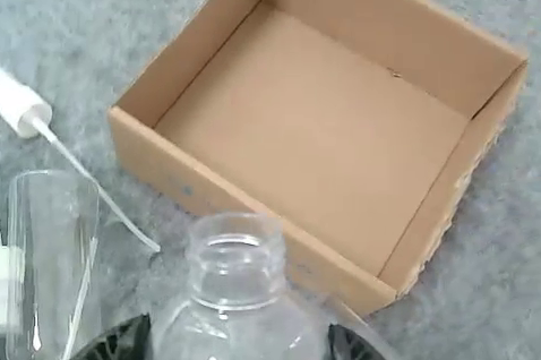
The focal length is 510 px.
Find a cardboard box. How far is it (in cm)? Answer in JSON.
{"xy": [336, 128], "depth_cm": 31.5}
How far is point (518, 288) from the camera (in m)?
0.28
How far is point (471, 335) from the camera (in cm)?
27.0
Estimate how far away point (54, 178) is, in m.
0.29
